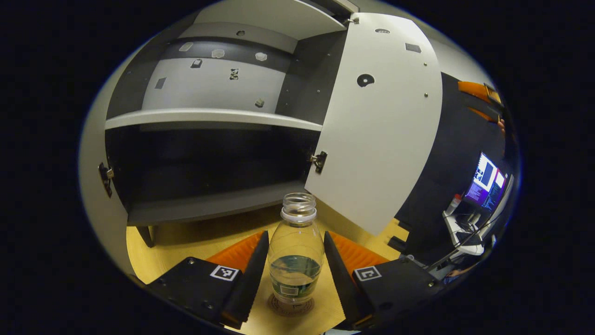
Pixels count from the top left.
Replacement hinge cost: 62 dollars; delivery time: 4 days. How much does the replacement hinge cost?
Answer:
62 dollars
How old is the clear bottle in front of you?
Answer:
I can't tell the bottle's age from the photo.
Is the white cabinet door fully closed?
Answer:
No, the white cabinet door is open.
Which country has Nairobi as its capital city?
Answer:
Kenya
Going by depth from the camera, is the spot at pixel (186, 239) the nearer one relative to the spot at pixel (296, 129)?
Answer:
yes
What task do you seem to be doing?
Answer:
I seem to be grasping or holding a clear bottle near an open cabinet.
